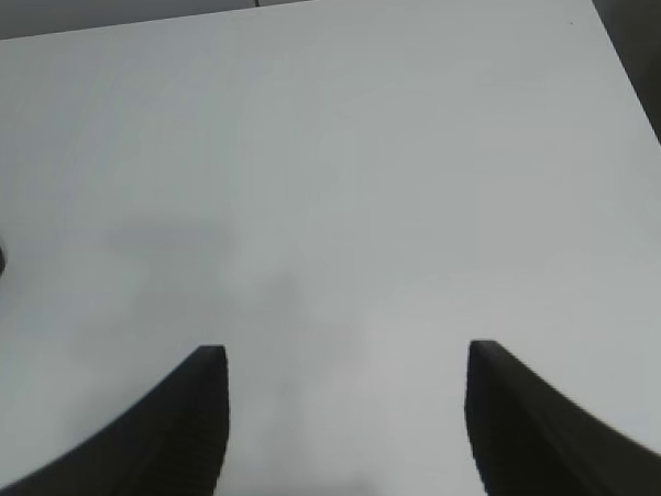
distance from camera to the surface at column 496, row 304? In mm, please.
371 millimeters.

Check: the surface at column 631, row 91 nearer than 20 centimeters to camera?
No.

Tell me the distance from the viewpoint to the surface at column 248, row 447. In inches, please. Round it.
13 inches.

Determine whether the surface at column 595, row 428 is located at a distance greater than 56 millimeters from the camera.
Yes.

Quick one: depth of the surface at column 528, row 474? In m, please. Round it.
0.09 meters.

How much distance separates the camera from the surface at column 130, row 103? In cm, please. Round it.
51 centimeters.

